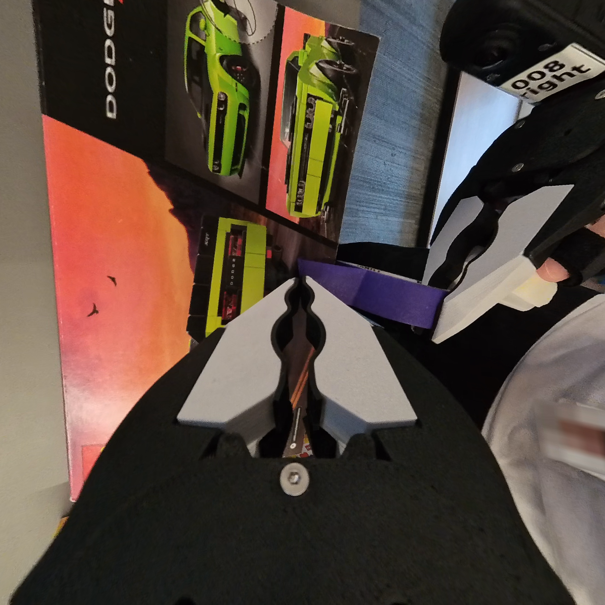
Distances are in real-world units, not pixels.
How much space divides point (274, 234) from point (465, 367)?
270 millimetres

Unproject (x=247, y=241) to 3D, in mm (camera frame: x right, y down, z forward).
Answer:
(-32, -36, 149)

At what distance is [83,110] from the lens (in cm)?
10.3

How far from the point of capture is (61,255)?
4.41 inches

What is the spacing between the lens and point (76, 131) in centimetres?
10.4

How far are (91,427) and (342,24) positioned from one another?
374 millimetres

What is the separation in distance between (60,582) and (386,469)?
5.6cm

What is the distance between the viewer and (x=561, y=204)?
12.5 cm

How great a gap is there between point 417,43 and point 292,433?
1599mm

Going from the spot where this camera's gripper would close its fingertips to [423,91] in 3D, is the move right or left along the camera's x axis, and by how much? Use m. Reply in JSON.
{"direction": "right", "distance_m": 0.561}

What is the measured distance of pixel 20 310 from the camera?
0.178m

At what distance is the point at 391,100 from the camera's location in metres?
1.105

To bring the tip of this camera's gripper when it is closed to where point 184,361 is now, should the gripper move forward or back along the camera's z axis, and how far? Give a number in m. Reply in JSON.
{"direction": "back", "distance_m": 0.071}

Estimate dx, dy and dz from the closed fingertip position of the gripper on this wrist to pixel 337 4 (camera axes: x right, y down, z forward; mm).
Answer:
(33, -257, 78)

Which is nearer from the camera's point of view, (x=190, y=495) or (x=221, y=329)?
(x=190, y=495)

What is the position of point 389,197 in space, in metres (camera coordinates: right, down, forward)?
(0.425, -0.514, 1.241)

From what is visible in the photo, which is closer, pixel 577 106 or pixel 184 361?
pixel 184 361

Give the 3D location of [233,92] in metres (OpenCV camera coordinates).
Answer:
(-0.034, -0.105, 0.127)

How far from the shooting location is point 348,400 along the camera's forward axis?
0.227ft

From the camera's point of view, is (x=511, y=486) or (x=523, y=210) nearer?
(x=523, y=210)

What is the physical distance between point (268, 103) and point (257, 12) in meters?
0.037

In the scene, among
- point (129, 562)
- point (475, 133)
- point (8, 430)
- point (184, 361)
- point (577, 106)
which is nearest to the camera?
point (129, 562)

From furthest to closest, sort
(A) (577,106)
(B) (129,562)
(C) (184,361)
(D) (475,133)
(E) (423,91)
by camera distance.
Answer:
(D) (475,133), (E) (423,91), (A) (577,106), (C) (184,361), (B) (129,562)

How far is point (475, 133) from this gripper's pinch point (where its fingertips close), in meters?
1.693

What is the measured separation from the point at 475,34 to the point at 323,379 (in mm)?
179

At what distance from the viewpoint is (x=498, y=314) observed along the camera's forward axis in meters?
0.284

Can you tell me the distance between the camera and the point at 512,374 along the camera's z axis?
0.830 ft
